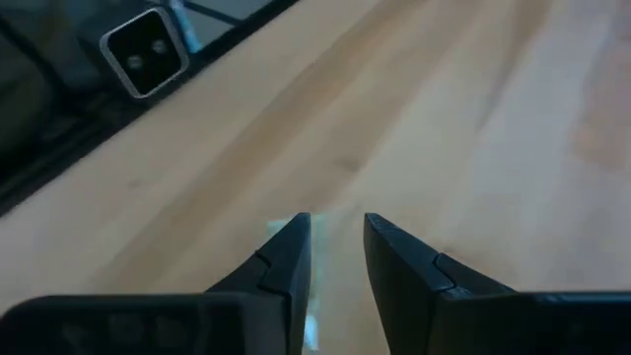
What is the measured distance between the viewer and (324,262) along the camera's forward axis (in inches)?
5.94

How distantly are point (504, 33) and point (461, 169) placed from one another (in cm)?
15.2

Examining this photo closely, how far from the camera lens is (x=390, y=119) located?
203mm

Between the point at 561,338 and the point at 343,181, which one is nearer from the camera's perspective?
the point at 561,338

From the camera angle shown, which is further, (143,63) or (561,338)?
(143,63)

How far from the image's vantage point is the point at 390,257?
0.082 m

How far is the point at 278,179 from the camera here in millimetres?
179

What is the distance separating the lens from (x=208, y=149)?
7.58 inches

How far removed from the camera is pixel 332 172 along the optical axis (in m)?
0.181

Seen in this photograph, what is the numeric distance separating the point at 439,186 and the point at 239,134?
0.396ft

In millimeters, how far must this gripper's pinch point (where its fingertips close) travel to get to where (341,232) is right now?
51

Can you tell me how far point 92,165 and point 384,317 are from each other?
0.186 meters

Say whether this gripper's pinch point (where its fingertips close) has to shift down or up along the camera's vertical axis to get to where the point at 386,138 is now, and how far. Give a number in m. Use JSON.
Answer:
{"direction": "up", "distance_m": 0.041}

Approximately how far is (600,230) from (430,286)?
0.493 ft

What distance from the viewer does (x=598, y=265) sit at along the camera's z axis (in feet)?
0.481

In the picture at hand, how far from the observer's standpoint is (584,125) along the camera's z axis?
7.75 inches

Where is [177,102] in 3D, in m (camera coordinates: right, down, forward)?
(-0.093, -0.050, 0.218)

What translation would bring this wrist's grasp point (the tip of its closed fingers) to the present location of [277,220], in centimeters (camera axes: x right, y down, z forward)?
(-2.9, 0.4, 5.5)

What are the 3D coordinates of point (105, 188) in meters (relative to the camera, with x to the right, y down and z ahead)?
(-0.117, 0.007, 0.178)

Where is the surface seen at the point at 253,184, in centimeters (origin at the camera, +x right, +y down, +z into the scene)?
(-3.3, 0.5, 17.7)

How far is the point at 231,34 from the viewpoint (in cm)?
26.4

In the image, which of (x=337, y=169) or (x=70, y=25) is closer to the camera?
(x=337, y=169)

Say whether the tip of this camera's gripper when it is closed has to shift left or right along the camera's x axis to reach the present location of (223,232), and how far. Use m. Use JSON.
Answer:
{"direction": "left", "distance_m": 0.056}

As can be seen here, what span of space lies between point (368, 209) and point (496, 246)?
6.3cm

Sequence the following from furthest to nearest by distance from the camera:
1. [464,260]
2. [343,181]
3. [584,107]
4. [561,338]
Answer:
[584,107]
[343,181]
[464,260]
[561,338]

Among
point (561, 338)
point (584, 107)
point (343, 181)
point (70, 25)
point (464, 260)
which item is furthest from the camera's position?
point (70, 25)
